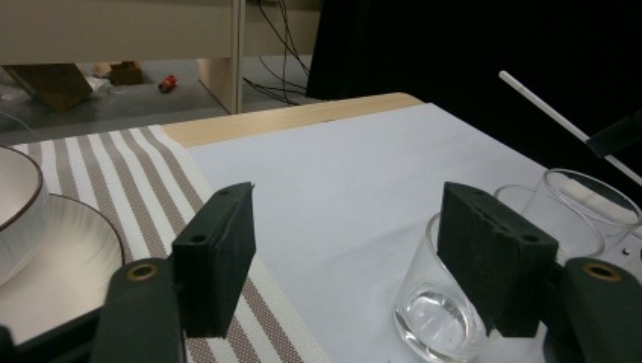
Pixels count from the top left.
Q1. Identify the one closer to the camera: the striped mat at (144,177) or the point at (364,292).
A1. The point at (364,292)

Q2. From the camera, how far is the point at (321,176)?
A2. 373 mm

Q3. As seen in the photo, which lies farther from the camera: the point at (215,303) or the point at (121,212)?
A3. The point at (121,212)

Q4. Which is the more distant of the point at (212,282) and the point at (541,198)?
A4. The point at (541,198)

